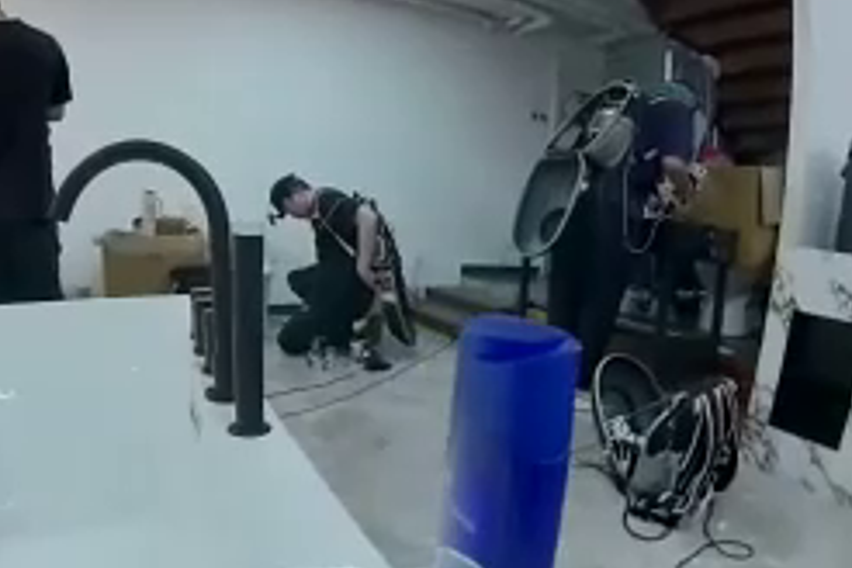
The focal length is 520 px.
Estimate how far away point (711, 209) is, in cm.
231.9
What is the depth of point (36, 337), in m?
1.043
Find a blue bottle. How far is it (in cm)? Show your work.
Location: (493, 542)
Edges: (440, 542), (554, 554)
Size in the image = √((554 - 440)² + (554 - 542)²) = 115 px
Real size ≈ 3.6 cm
Depth = focal length × real size / size in the image = 520 × 3.6 / 115 = 16.3 cm
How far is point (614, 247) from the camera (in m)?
2.043
